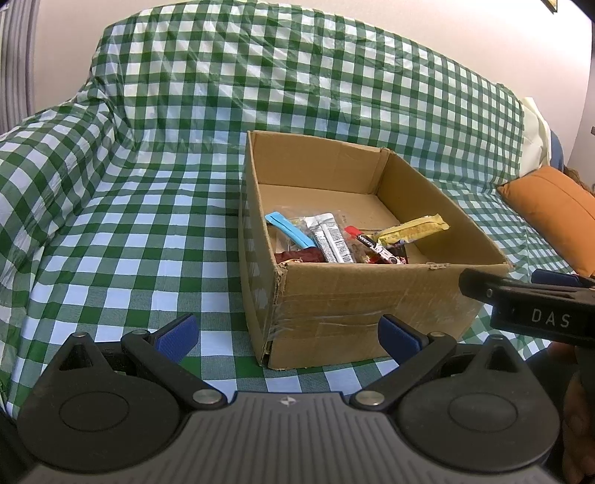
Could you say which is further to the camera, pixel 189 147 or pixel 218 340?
pixel 189 147

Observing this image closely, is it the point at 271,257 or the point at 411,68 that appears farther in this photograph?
the point at 411,68

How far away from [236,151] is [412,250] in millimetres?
445

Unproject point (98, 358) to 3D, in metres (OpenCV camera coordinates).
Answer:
(-0.060, 0.034, 0.066)

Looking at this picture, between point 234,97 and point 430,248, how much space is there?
52.2 cm

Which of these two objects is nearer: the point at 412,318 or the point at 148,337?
the point at 148,337

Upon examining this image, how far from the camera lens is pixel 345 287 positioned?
0.655 ft

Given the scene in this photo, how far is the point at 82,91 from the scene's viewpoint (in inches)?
16.83

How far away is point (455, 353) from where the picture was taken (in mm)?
80

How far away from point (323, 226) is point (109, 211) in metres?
0.359

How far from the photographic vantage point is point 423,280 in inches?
8.44

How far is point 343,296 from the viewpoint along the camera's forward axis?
20.5cm

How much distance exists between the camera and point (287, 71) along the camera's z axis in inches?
22.00

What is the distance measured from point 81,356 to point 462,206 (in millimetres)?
846

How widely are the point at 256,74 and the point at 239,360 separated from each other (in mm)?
600

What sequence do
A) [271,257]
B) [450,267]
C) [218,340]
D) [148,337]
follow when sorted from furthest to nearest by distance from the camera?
[218,340] > [450,267] > [271,257] > [148,337]

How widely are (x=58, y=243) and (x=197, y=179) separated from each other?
309 mm

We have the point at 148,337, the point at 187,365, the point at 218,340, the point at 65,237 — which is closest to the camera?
the point at 148,337

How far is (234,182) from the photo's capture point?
1.811 ft

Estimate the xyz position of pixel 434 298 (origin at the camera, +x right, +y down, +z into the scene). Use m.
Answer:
(0.137, 0.045, 0.233)

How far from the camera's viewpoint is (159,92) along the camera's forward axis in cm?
51.5

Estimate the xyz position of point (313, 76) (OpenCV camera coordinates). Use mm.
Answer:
(58, -427, 578)

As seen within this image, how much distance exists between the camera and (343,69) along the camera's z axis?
583mm
